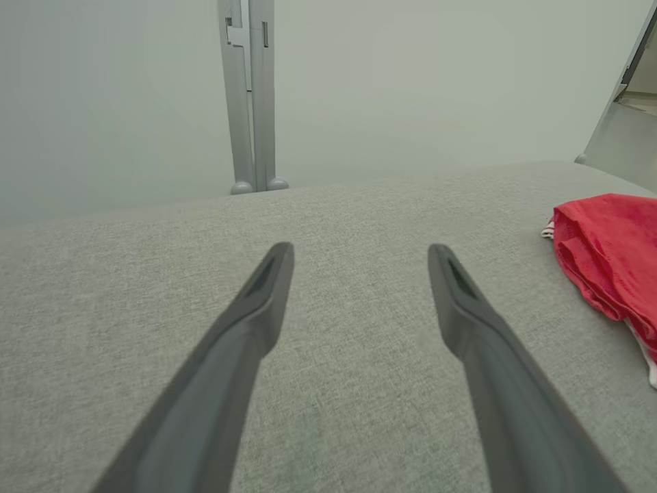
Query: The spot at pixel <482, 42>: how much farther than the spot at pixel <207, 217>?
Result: 34.2 cm
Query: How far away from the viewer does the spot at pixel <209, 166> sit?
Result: 58.9 cm
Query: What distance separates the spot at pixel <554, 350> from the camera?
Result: 19.0 cm
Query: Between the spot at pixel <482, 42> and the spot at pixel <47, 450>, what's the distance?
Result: 82.2 cm
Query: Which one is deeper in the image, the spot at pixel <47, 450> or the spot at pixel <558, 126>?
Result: the spot at pixel <558, 126>
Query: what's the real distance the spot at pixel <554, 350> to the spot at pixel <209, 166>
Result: 56.2 cm
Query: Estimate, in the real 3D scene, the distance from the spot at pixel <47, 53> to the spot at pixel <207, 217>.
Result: 36.9 cm
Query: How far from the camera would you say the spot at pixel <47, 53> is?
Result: 42.8 cm
